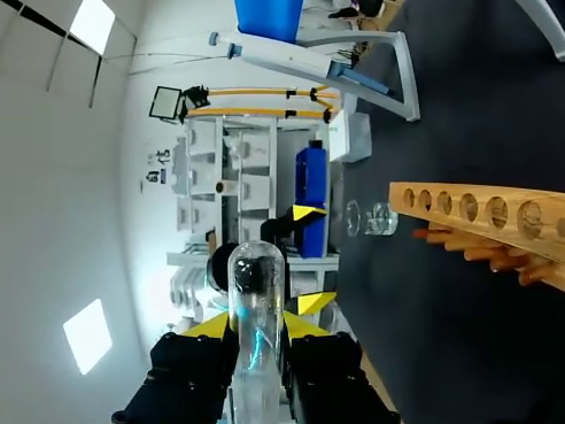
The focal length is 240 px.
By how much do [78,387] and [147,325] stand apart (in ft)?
4.348

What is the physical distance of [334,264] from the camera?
193.4 cm

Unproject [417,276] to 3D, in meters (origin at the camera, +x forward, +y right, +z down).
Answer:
(0.327, 0.213, 0.096)

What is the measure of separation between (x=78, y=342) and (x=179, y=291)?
1.138 metres

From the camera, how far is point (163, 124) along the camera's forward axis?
2221 millimetres

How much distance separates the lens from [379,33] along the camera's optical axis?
0.295 meters

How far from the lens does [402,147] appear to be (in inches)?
14.89

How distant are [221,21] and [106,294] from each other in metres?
3.323

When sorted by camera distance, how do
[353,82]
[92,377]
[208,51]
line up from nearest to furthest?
[353,82], [92,377], [208,51]

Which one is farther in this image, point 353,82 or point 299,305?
point 353,82

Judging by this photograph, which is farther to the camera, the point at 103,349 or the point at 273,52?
the point at 103,349

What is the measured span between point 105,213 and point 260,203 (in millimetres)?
1647

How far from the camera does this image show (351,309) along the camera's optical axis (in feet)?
1.953

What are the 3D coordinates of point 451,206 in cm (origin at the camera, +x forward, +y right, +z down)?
(18.1, 15.5, -0.8)

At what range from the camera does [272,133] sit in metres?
1.807

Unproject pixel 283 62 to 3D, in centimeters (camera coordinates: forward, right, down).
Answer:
(24.0, 0.5, -17.1)

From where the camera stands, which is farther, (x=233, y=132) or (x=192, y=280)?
(x=233, y=132)

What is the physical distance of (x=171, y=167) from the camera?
2.277 m

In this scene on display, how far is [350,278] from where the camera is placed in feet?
2.073

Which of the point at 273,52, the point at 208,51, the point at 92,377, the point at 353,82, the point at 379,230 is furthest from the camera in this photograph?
the point at 208,51

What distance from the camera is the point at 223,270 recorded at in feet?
0.960

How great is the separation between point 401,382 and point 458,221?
32.1 centimetres

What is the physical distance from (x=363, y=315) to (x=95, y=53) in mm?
2816
